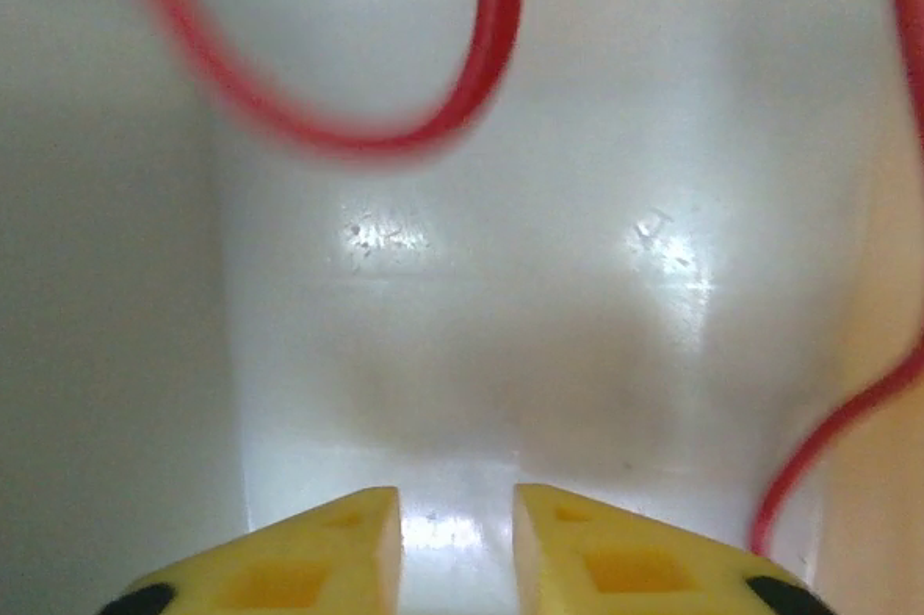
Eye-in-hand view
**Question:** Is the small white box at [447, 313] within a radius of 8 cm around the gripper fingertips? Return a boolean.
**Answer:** true

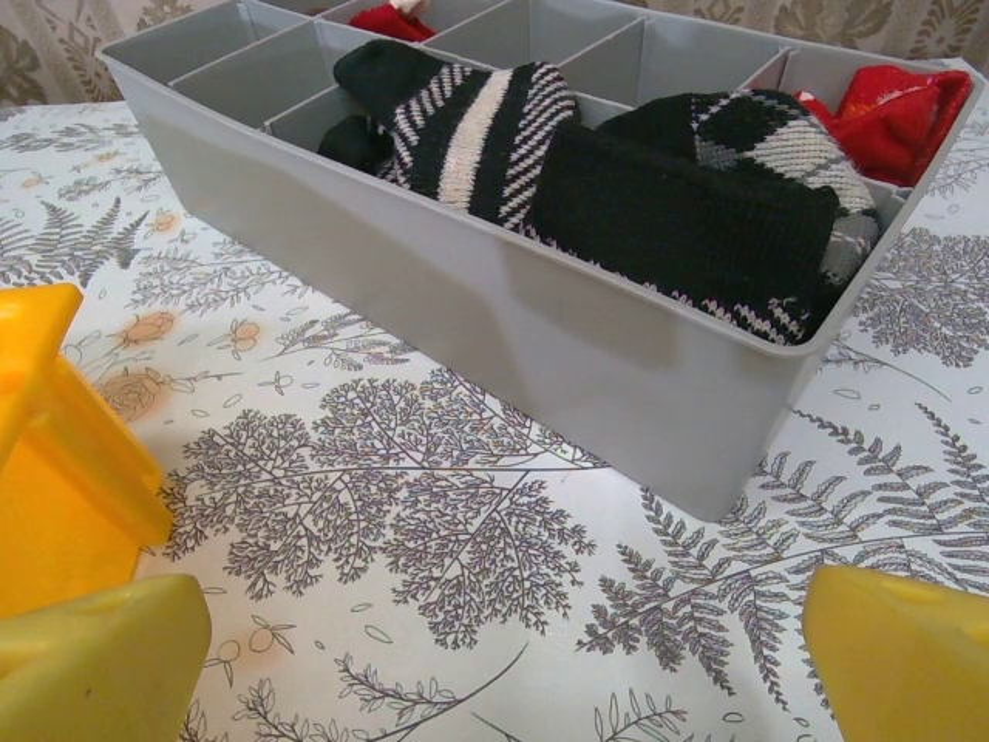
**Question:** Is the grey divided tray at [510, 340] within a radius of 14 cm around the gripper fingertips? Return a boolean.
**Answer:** true

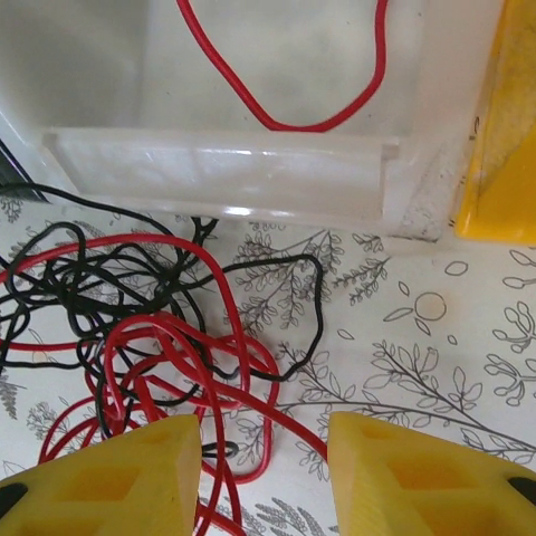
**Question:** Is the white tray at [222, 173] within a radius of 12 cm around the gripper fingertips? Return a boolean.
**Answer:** true

